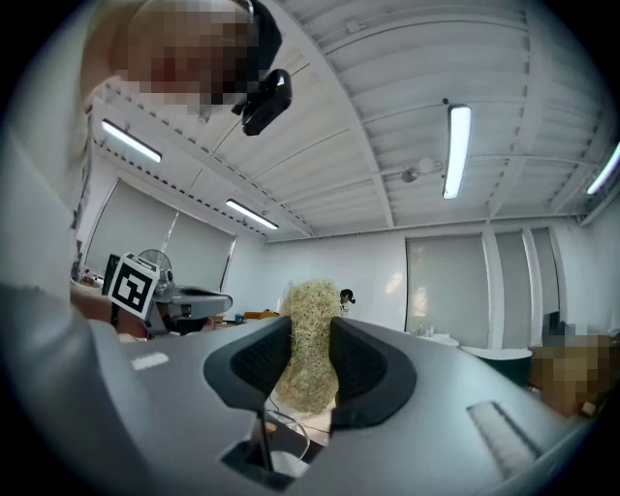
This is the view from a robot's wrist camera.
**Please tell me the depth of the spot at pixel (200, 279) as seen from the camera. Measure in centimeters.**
304.0

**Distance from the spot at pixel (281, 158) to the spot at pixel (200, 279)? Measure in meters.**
3.383

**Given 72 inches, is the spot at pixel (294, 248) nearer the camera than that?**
no

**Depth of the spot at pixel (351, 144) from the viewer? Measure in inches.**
52.0

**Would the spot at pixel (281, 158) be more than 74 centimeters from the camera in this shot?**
yes

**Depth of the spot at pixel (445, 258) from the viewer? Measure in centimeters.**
198.1

